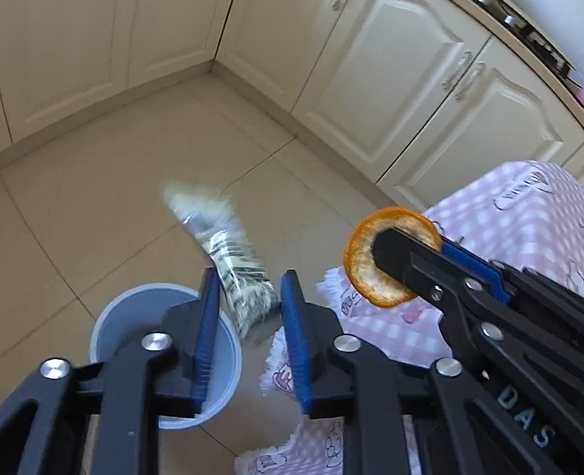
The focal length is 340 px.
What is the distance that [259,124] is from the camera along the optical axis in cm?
120.9

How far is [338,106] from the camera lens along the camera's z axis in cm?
106.5

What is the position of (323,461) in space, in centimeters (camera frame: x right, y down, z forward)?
(5.8, 33.6, 42.3)

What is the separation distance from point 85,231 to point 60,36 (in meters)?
0.512

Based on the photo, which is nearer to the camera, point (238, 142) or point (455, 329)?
point (455, 329)

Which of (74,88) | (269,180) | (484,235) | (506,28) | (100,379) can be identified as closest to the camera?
(100,379)

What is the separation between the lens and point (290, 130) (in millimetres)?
1246

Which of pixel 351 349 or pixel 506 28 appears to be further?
pixel 506 28

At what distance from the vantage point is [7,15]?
1.298ft

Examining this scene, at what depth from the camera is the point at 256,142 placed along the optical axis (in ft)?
3.803

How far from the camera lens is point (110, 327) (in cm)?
49.5

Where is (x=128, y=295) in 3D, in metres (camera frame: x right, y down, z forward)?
(-0.257, 0.098, 0.492)

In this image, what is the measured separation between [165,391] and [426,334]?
9.62 inches

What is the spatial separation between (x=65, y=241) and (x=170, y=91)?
27.67 inches

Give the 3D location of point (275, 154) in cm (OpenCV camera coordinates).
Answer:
(-5.5, -29.0, 116.3)

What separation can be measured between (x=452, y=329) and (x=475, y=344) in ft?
0.036

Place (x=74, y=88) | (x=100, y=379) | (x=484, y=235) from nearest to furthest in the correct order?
(x=100, y=379), (x=484, y=235), (x=74, y=88)

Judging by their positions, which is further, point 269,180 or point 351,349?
point 269,180

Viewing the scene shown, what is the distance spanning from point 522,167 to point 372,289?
329 mm

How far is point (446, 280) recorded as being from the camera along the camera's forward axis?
0.107 m

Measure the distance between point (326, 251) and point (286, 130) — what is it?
515mm

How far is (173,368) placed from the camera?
0.074m

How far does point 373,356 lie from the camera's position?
76 millimetres
